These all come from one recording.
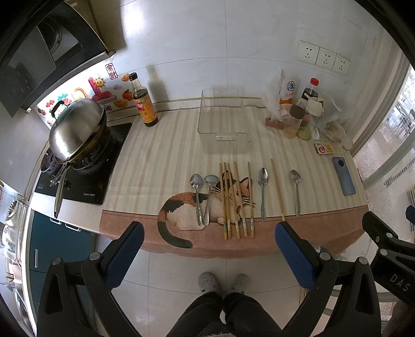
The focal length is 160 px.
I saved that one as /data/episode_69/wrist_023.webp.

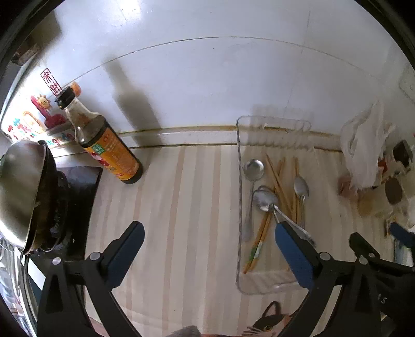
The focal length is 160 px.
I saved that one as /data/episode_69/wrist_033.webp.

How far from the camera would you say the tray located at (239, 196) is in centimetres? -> 28.4 centimeters
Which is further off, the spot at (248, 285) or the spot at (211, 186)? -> the spot at (211, 186)
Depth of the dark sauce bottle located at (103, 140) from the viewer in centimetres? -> 20.1 centimeters
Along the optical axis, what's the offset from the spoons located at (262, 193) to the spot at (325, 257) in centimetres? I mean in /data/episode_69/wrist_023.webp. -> -36.6 centimeters
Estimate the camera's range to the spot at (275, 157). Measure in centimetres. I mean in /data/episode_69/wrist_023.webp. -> 48.4 centimeters
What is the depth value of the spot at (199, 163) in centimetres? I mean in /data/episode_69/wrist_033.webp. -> 32.2 centimeters
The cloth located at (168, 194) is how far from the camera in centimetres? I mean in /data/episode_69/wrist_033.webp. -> 29.9 centimeters
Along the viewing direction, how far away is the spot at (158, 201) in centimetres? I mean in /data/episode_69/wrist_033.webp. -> 29.6 centimeters
